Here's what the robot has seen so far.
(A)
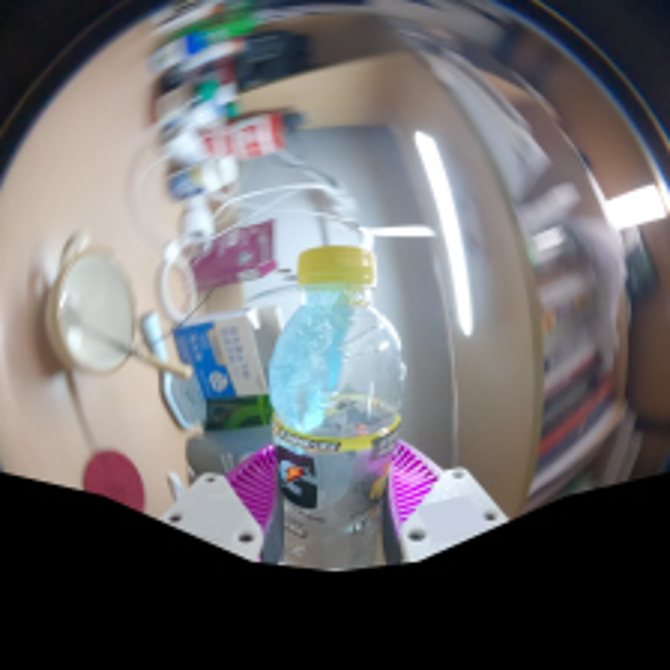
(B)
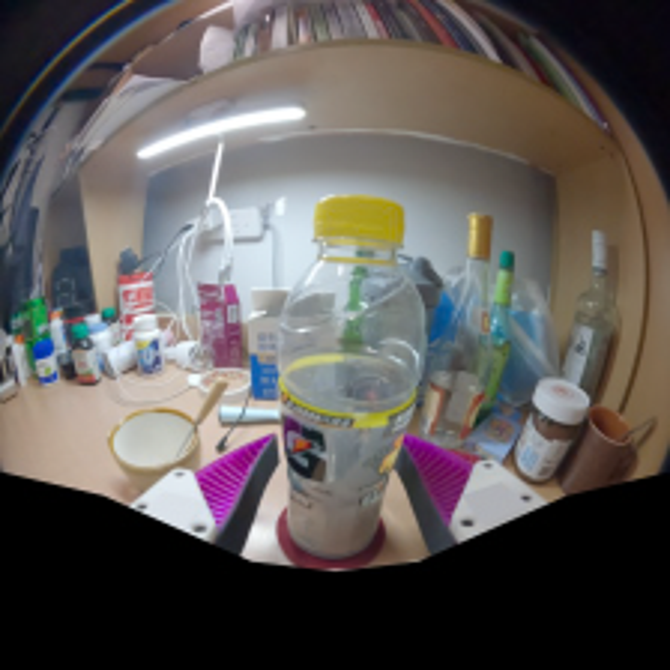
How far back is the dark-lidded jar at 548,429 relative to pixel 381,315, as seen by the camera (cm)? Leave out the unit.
9.7

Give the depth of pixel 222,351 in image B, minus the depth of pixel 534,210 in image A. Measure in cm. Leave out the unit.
20.4

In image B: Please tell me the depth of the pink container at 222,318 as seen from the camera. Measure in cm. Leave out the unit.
43.6

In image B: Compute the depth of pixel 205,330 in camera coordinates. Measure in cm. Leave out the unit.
46.6

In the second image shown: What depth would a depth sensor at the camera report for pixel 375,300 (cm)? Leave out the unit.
9.5

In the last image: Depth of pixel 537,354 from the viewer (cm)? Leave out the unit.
30.1

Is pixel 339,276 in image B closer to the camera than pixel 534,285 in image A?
yes

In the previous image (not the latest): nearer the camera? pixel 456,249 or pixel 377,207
pixel 456,249

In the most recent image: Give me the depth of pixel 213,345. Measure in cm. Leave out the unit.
46.5

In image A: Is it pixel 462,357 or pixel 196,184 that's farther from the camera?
pixel 462,357

